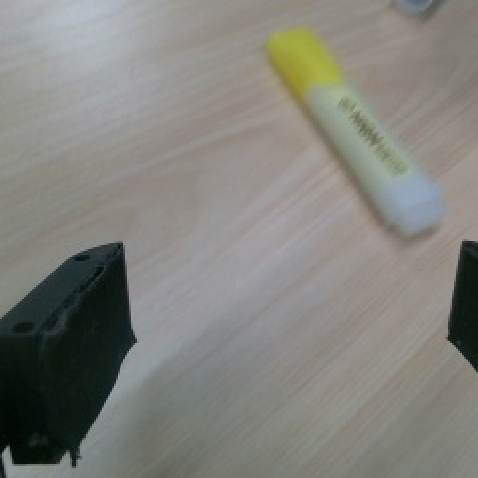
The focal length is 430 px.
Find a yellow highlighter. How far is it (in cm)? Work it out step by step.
Location: (397, 184)
Opposite edges: (333, 146), (374, 114)
Apparent size = sqrt((374 - 333)**2 + (146 - 114)**2) = 52 px
Physical size ~ 2.3 cm
Distance from the camera = focal length * physical size / apparent size = 430 * 2.3 / 52 = 19.0 cm
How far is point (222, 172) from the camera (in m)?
0.19
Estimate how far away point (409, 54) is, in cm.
24.4
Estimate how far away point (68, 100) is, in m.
0.19
